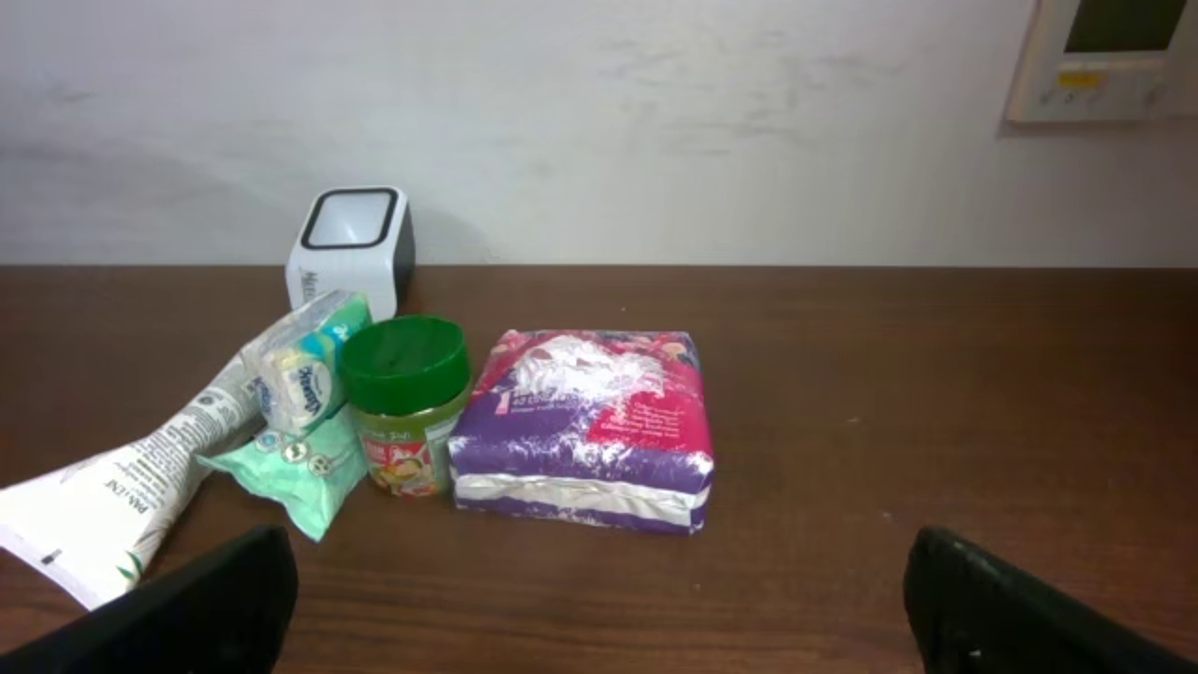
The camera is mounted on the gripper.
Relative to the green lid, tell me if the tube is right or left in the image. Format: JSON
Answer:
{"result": "left"}
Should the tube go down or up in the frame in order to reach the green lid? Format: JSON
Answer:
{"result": "up"}
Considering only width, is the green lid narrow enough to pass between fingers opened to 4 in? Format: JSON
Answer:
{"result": true}
